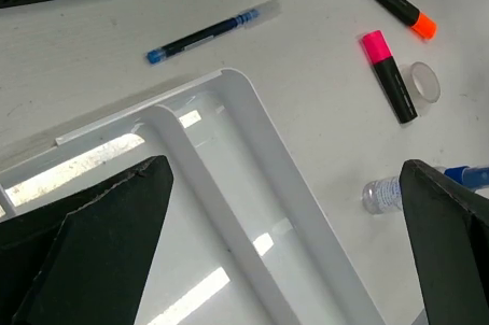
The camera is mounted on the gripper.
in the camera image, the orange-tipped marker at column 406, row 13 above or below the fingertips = above
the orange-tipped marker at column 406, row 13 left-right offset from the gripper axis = right by 0.13 metres
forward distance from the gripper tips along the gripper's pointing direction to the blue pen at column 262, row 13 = 0.25 metres
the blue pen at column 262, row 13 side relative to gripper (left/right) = left
